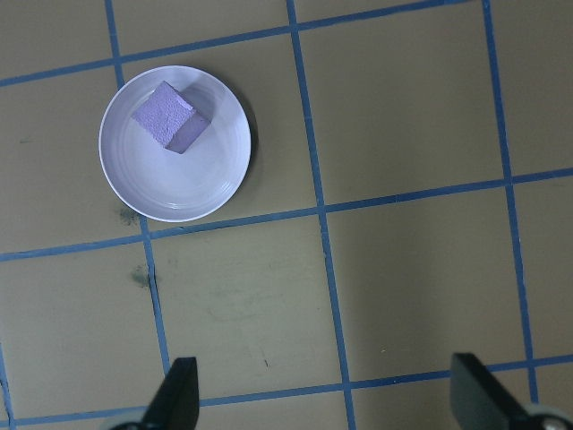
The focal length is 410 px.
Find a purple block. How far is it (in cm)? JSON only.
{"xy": [174, 123], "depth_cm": 48.4}
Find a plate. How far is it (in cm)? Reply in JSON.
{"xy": [172, 187], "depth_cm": 55.1}
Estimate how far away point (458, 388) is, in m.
0.138
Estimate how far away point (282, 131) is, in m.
0.542
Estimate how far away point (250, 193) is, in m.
0.549
